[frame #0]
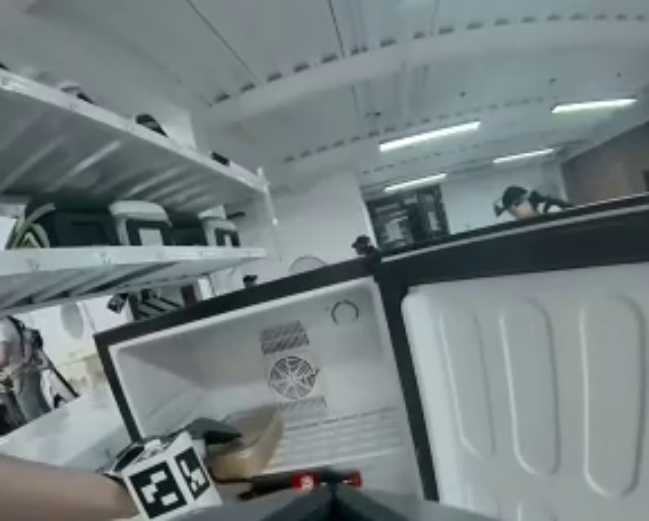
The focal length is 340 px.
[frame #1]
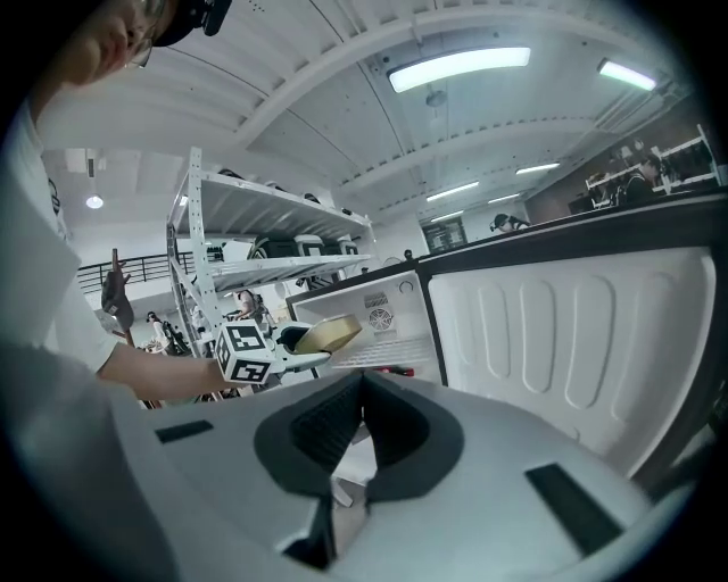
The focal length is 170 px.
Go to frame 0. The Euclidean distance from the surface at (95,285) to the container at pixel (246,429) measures 97.0 cm.
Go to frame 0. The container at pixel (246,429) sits 50.0 cm from the camera.
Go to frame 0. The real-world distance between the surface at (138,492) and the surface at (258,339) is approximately 35.1 cm.
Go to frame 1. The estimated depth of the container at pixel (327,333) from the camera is 32.1 cm.
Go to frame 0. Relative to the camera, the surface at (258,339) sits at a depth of 60.7 cm.
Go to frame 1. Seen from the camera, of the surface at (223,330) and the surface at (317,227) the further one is the surface at (317,227).
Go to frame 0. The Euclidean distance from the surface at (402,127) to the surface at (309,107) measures 142.4 cm.
